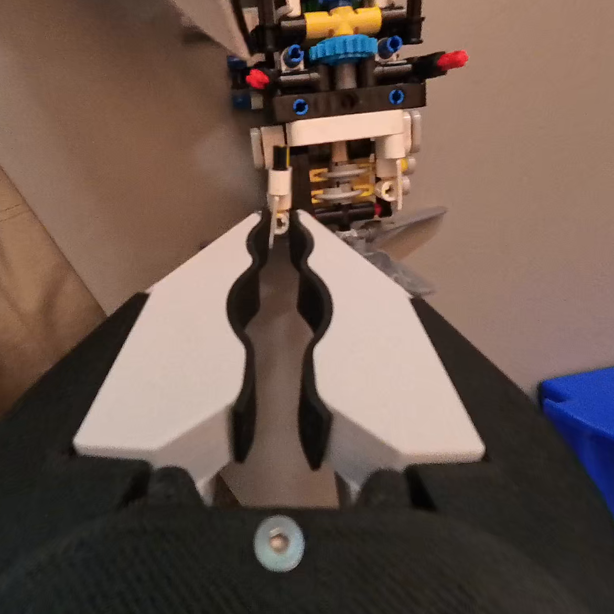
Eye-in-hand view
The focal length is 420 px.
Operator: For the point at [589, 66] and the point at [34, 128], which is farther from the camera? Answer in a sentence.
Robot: Of the point at [589, 66] and the point at [34, 128], the camera is farther from the point at [589, 66].
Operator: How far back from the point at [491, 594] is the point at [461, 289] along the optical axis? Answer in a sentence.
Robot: The distance from the camera to the point at [461, 289] minus the distance to the point at [491, 594] comes out to 172 mm.
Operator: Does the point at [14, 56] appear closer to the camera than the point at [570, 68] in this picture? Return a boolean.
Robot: true
